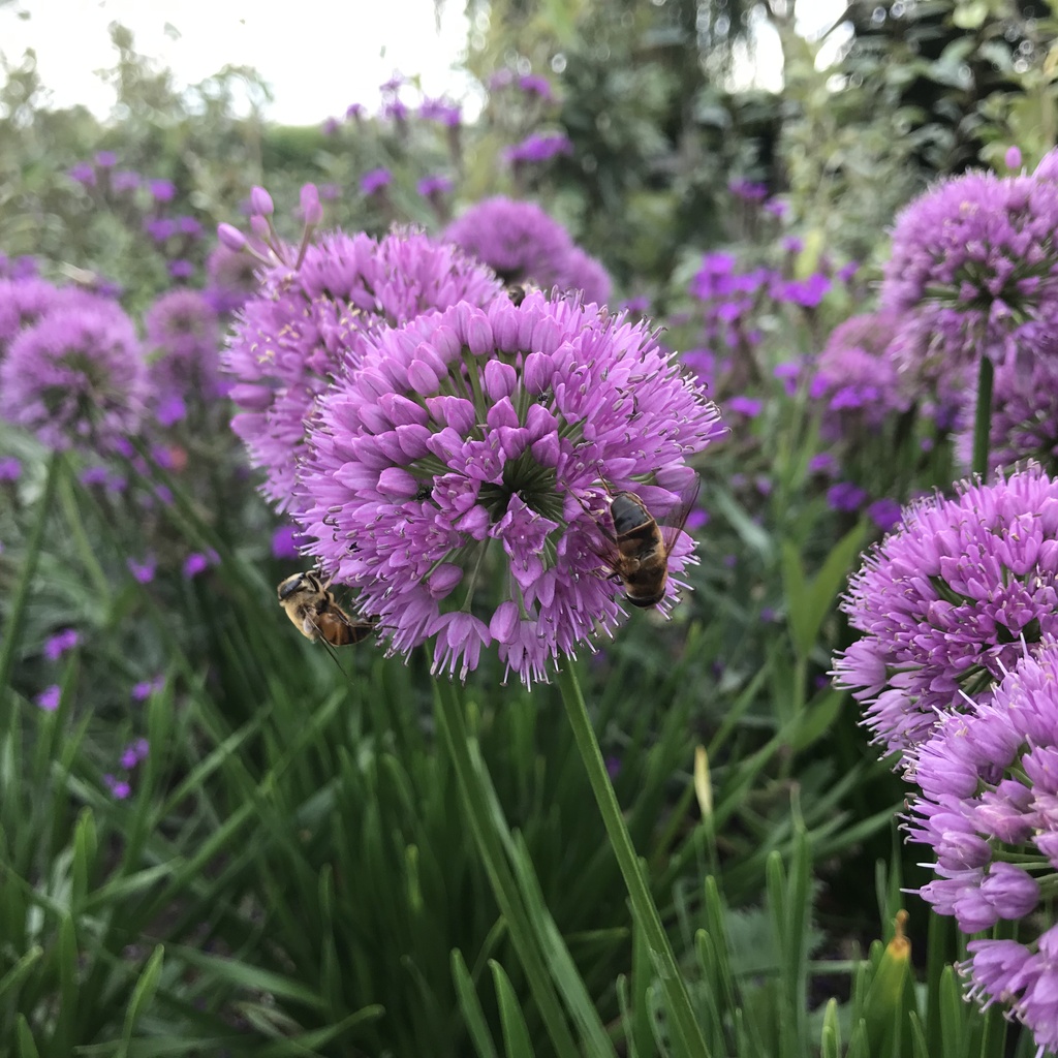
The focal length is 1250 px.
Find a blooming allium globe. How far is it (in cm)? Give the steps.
Pixel: (496, 476)
Edge pixels: (347, 584), (661, 352)
Apparent size = √((661 - 347)² + (584 - 352)²) = 390 px
Real size ≈ 4.6 cm
Depth = focal length · real size / apparent size = 1250 · 4.6 / 390 = 14.7 cm
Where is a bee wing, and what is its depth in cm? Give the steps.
Pixel: (679, 516)
Edge pixels: (665, 557), (697, 475)
Apparent size = √((697 - 665)² + (557 - 475)²) = 88 px
Real size ≈ 1.1 cm
Depth = focal length · real size / apparent size = 1250 · 1.1 / 88 = 15.6 cm
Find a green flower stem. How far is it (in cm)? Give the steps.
Pixel: (983, 419)
Edge pixels: (981, 480), (986, 353)
Apparent size = √((986 - 981)² + (480 - 353)²) = 127 px
Real size ≈ 2.0 cm
Depth = focal length · real size / apparent size = 1250 · 2.0 / 127 = 19.7 cm
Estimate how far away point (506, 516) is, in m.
0.142
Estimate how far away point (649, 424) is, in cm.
14.8
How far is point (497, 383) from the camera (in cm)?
14.4
